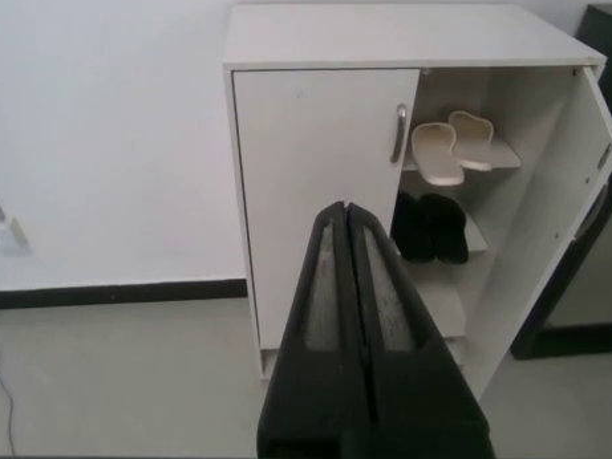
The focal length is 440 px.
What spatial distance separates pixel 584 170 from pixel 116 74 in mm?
769

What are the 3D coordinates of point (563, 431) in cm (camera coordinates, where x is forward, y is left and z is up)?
(96.6, -58.4, -45.9)

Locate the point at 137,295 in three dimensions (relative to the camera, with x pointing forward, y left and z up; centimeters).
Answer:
(115.0, 44.5, -17.4)

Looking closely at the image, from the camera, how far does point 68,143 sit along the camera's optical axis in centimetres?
85.5

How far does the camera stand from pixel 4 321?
112.0 cm

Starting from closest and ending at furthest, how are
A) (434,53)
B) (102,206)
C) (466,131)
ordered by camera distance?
1. (434,53)
2. (466,131)
3. (102,206)

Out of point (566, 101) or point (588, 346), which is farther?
point (588, 346)

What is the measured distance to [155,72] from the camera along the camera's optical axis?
781 mm

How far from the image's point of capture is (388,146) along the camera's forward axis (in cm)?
61.1

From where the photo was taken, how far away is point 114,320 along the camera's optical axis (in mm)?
1127

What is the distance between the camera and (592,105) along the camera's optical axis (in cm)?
57.6

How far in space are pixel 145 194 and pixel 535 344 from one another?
0.979m

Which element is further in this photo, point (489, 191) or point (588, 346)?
point (588, 346)

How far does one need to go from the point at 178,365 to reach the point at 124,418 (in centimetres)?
15.9

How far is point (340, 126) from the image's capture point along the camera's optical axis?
0.579 m

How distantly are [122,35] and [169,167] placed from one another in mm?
266

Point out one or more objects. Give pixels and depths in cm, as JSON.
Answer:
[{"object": "white cabinet", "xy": [410, 19], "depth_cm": 65.2}]

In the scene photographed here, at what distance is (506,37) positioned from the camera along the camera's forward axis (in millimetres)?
598
